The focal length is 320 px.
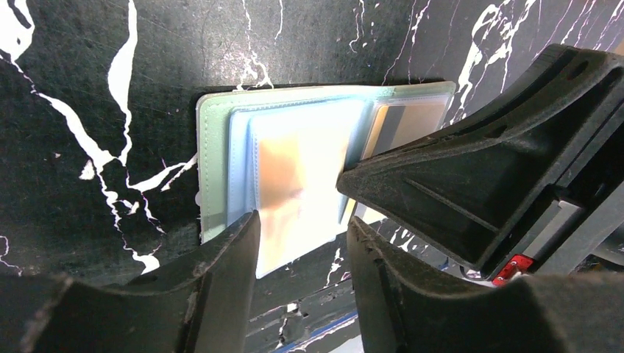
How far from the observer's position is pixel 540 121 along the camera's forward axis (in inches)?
4.62

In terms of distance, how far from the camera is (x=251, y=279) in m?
0.12

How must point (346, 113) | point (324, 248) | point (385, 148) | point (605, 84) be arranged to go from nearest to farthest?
1. point (605, 84)
2. point (346, 113)
3. point (385, 148)
4. point (324, 248)

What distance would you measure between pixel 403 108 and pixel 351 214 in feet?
0.25

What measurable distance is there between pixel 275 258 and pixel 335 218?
0.04 metres

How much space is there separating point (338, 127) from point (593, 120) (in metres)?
0.10

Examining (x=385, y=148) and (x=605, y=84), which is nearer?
(x=605, y=84)

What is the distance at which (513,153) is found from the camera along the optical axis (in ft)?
0.43

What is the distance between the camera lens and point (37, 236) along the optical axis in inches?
4.46

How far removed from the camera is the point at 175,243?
0.15m

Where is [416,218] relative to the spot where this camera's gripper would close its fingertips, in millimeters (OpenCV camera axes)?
(59, 2, 14)

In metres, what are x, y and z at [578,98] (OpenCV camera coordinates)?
(0.101, -0.030, 0.116)

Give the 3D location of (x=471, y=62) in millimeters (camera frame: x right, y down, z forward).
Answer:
(105, -74, 200)

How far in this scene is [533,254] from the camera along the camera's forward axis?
136 millimetres

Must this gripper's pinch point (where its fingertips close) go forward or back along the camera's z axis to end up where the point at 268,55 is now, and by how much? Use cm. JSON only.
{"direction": "back", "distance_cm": 2.5}

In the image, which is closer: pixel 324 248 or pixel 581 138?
pixel 581 138

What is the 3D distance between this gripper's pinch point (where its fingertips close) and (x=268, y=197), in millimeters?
20

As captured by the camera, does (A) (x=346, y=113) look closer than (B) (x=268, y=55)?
No

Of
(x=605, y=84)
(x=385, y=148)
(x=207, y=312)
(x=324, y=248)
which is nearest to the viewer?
(x=207, y=312)

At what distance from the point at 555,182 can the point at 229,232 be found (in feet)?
0.42

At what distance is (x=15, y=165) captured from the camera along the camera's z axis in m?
0.10

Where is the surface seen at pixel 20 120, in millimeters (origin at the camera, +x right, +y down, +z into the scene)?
(-85, -18, 93)

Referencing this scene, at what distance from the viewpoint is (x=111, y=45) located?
0.10m

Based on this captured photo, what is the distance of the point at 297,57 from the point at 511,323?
0.12 meters

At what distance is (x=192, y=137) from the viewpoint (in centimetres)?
12.5

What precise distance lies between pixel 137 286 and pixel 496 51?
0.24 metres

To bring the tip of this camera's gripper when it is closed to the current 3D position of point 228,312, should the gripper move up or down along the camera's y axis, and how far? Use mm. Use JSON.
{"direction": "down", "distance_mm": 20}
